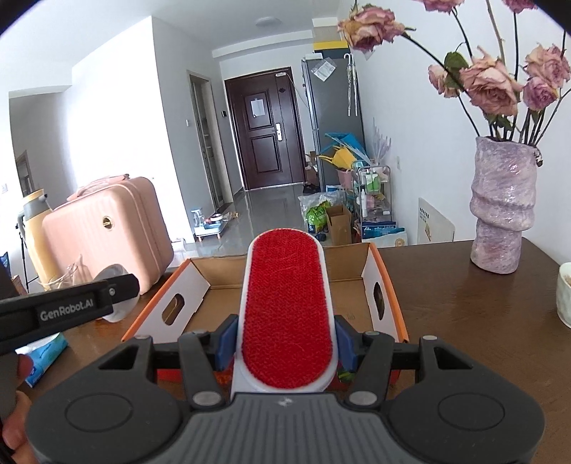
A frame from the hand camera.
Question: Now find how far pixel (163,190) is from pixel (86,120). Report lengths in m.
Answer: It comes to 1.481 m.

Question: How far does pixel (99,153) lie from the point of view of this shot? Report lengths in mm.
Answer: Approximately 2377 mm.

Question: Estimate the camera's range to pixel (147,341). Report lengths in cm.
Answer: The depth is 8.0 cm.

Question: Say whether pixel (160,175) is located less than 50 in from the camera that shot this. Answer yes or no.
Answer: No

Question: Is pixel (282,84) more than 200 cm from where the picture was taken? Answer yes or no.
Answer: Yes

